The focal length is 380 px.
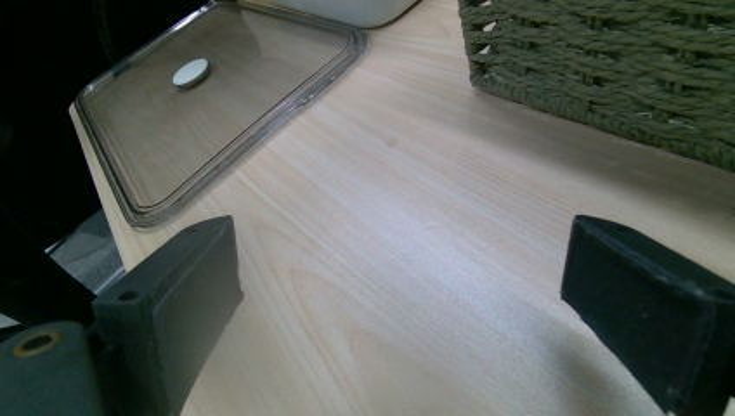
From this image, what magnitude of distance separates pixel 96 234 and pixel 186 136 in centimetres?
152.1

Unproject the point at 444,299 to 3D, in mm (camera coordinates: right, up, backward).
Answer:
(29, -33, -137)

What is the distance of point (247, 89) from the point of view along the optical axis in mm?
286

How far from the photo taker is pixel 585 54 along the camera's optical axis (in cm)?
13.7

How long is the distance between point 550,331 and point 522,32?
115 millimetres

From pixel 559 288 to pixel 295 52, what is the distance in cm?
25.3

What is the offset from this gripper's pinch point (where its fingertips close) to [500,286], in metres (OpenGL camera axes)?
(0.038, -0.020, -0.020)

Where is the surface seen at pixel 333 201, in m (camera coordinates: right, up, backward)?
(-0.016, 0.003, -0.185)

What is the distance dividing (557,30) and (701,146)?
0.209ft

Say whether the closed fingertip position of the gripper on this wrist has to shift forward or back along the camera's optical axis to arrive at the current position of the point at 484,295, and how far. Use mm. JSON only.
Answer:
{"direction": "forward", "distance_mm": 20}

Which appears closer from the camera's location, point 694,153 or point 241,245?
point 694,153

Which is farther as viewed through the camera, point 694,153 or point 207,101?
point 207,101

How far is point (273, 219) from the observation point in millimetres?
193

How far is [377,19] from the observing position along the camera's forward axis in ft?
0.867

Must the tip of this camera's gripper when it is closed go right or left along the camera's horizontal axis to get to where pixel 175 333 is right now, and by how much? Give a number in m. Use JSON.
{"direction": "left", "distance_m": 0.043}

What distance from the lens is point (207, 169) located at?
0.236m

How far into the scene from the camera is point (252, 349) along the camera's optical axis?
0.153m

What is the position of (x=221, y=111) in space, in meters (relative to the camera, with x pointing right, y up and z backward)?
(-0.108, 0.072, -0.279)

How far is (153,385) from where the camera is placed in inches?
2.42

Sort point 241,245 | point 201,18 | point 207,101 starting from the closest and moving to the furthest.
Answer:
point 241,245
point 207,101
point 201,18

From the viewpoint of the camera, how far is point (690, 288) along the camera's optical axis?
6.0 centimetres

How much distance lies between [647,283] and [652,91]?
0.093m

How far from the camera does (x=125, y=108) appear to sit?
352 millimetres

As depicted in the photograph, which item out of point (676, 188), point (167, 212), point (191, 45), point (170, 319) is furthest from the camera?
point (191, 45)

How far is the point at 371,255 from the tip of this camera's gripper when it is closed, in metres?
0.049

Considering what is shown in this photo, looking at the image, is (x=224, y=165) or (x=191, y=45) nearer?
(x=224, y=165)
